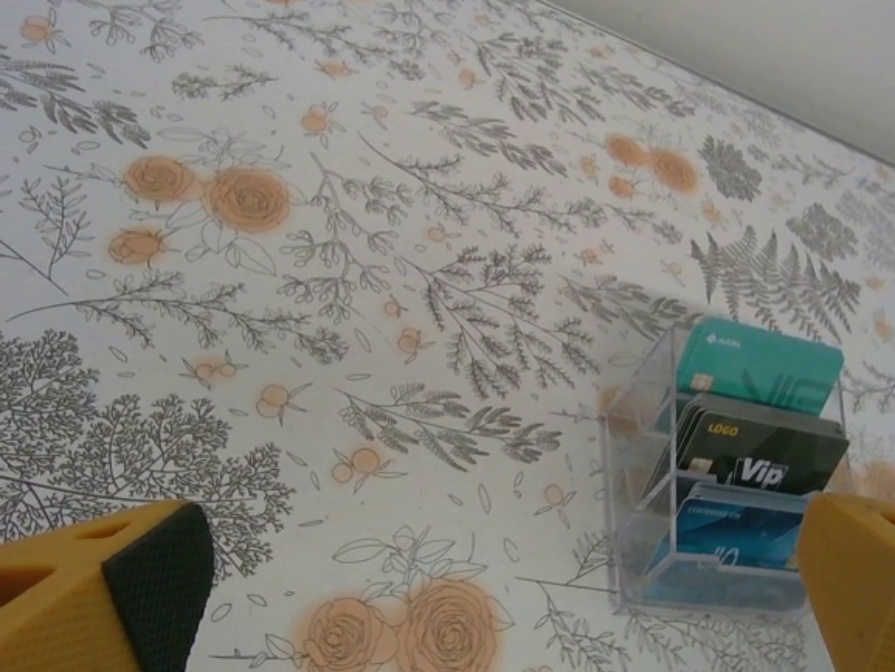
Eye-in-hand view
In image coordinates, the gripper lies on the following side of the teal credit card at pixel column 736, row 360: left.
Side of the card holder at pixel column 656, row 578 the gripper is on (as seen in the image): left
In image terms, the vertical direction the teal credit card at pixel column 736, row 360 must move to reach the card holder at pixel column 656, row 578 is down.
